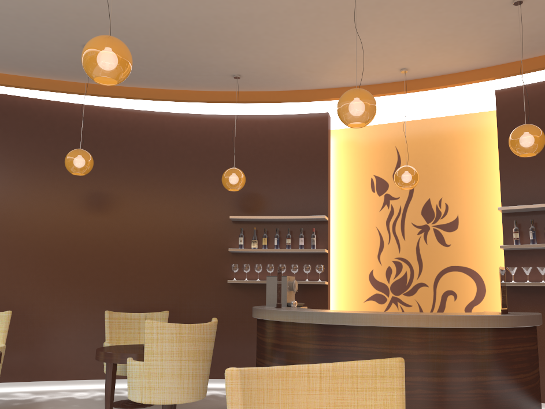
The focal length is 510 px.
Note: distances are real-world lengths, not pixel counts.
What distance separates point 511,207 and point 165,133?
184 inches

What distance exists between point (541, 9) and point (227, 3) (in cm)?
304

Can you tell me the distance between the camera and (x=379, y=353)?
406 centimetres

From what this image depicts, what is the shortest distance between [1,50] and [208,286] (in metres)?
3.86

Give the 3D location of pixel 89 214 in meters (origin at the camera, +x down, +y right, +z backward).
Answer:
(0.14, -2.48, -6.98)

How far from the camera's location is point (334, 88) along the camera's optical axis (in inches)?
273

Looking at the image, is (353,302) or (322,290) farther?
(353,302)

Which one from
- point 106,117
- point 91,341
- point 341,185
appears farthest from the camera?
point 341,185

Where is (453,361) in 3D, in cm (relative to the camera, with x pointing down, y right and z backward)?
(124, 143, -402)

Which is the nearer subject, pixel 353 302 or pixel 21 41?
pixel 21 41

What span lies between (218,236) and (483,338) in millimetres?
3995

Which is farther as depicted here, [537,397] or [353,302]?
[353,302]

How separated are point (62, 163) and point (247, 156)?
2510 millimetres

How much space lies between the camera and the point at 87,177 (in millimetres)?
7059

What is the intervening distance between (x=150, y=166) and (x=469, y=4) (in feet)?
14.9

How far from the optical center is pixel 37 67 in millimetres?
6537

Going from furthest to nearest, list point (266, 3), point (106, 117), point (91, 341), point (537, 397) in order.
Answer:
point (106, 117)
point (91, 341)
point (266, 3)
point (537, 397)

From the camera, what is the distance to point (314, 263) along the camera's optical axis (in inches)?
275

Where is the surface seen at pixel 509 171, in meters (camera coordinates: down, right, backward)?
(-0.40, 2.86, -6.15)

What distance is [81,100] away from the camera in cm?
727

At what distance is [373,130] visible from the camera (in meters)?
7.79

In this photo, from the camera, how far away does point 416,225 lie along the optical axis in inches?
287

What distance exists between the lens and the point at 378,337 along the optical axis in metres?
4.09
